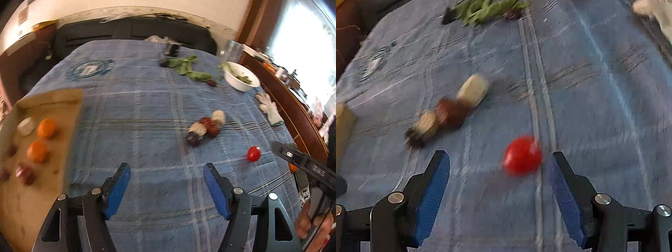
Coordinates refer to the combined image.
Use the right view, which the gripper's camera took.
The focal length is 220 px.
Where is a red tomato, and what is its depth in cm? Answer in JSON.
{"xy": [522, 155], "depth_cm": 16.3}
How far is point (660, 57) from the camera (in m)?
0.176
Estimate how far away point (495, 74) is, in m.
0.265
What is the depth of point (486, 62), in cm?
28.4
